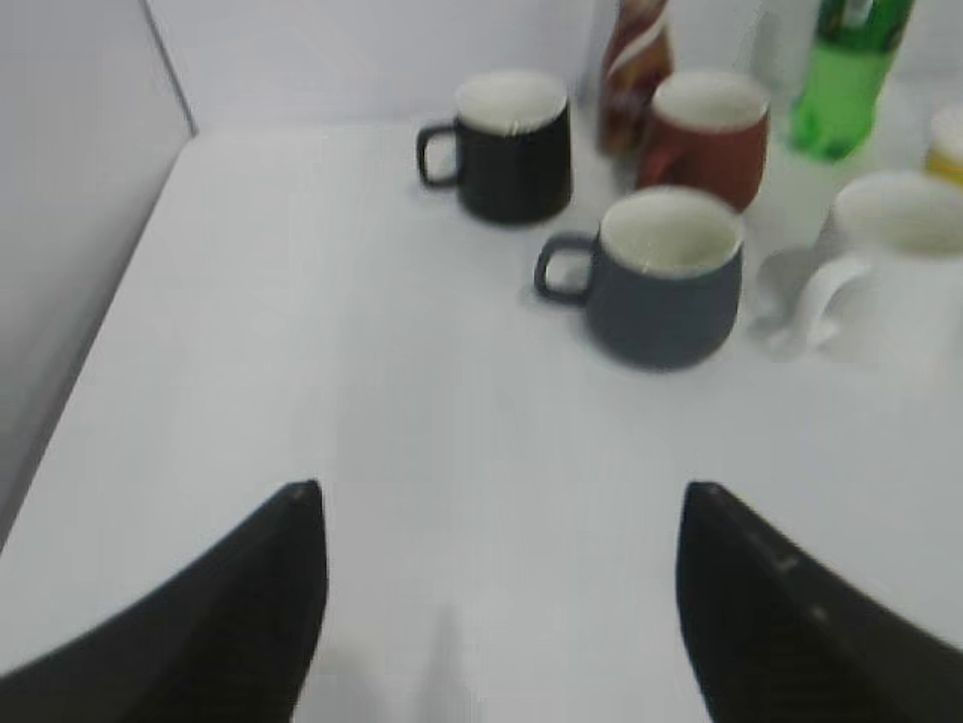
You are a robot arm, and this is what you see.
Q: Compared with the jaws, is the cup on the left or the right?
A: Right.
Q: How far in front of the tool tip does the cup sit along the gripper's pointing direction, ignoring sideways offset, in inches?
A: 11 in.
